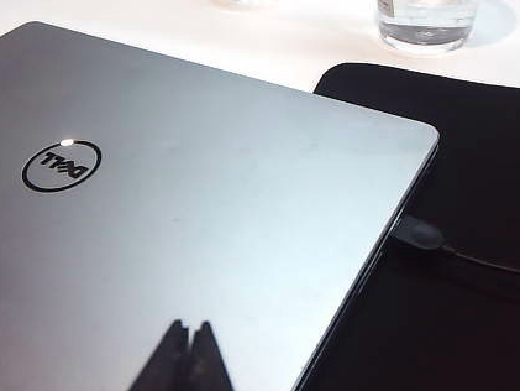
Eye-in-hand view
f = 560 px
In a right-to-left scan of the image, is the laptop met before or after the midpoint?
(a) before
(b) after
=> b
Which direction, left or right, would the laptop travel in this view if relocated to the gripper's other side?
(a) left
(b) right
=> b
